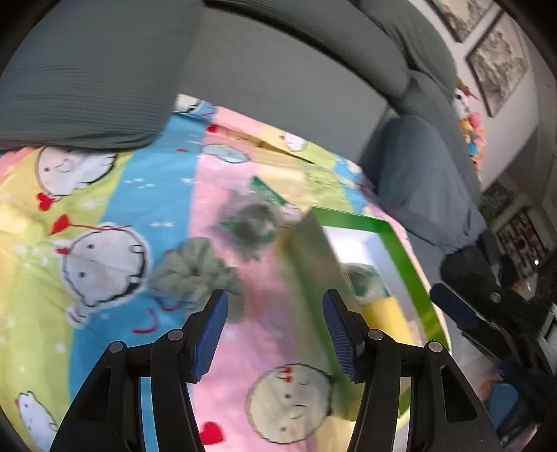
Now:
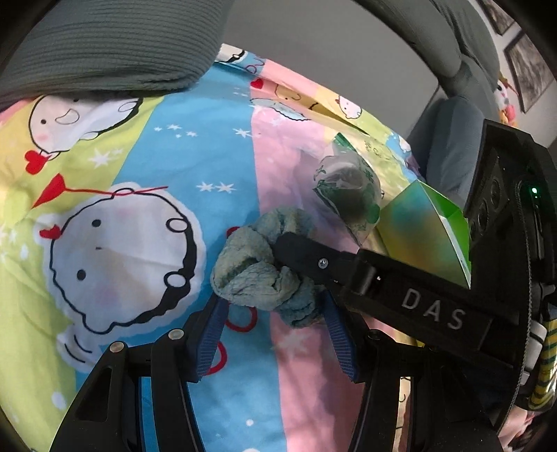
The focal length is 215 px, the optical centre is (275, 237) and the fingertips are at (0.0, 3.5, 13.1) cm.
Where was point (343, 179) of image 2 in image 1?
[245, 214]
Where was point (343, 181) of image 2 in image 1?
[245, 215]
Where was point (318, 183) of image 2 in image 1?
[227, 218]
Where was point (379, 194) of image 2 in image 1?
[280, 222]
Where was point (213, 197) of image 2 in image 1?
[159, 231]
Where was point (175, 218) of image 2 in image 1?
[136, 245]
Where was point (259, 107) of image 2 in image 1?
[204, 156]
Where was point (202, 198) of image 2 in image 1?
[152, 232]
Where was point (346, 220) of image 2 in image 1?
[246, 244]
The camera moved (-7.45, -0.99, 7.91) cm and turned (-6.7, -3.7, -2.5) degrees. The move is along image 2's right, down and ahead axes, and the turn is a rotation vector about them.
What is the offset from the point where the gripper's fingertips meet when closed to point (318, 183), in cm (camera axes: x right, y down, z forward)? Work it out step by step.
Match in image 1: (227, 218)
Lens distortion: small
Without the rotation = (227, 218) rotated by (6.7, 3.7, 2.5) degrees = (242, 191)
Disparity in x = 242 - 318 = -76 px
Pixels from centre = 242 - 275 = -33 px
Depth = (focal length * move right - pixels from centre * move ahead) / disparity = (215 * (-7.45) - (-33) * 7.91) / (-76) = (-1601.75 - (-261.03)) / (-76) = -1340.72 / (-76) = 17.6 cm
Right of the camera: about 3.7 cm
Down from the camera: about -4.6 cm
From the fingertips = (right, down, depth) - fingertips = (3.7, -4.6, 17.6) - (0.0, 3.5, 13.1) = (3.7, -8.1, 4.5) cm
Would the fingertips close on that exact spot? no
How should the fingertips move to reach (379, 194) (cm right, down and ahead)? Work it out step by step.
Match in image 1: (280, 222)
Lens distortion: too large to triangulate
Depth by eye: about 17.3 cm
Right of the camera: about 9.3 cm
Down from the camera: about -3.9 cm
From the fingertips = (right, down, depth) - fingertips = (9.3, -3.9, 17.3) - (0.0, 3.5, 13.1) = (9.3, -7.4, 4.2) cm
Would the fingertips close on that exact spot? no
